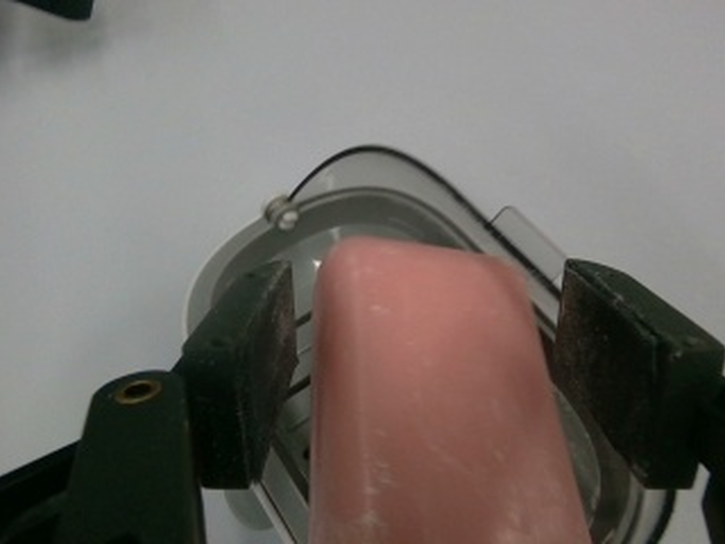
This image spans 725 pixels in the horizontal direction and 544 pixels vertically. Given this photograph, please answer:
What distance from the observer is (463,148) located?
0.720 feet

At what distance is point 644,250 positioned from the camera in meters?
0.185

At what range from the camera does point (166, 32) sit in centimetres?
28.7

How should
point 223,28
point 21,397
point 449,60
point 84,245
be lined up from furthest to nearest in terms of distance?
point 223,28 > point 449,60 > point 84,245 > point 21,397

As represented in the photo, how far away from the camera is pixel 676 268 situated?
179mm

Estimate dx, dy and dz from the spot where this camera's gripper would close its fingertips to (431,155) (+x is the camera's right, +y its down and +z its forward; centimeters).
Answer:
(1.6, -5.8, 10.7)

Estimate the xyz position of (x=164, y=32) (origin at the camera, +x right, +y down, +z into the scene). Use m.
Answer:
(-0.113, -0.137, 0.287)

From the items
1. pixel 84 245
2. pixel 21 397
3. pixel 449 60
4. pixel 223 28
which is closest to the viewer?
pixel 21 397

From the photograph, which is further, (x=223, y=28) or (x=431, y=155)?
(x=223, y=28)

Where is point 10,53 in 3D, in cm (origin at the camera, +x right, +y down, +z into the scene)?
(-20.2, -12.6, 29.3)

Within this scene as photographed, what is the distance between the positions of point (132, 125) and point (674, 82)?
265 mm

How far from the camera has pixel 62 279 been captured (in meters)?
0.209

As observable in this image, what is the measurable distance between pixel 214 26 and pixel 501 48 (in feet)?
0.533

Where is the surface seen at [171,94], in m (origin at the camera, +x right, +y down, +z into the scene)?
(-0.099, -0.092, 0.260)

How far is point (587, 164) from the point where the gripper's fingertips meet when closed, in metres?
0.138

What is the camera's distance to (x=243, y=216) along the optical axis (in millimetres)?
214

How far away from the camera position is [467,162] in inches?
8.48

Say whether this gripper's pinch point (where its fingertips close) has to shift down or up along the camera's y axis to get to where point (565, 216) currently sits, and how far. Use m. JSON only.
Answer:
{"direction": "up", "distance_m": 0.029}

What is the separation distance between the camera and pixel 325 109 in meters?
0.241

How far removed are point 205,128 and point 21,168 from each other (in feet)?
0.294

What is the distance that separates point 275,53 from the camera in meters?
0.267

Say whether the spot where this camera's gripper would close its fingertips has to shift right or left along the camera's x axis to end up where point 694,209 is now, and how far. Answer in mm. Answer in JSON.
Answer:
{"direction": "right", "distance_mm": 119}

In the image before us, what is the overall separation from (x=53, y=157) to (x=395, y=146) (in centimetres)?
16.6

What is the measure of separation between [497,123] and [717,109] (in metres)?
0.100

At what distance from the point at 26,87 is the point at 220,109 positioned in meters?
0.117

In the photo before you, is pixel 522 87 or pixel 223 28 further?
pixel 223 28

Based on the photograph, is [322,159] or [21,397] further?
[322,159]
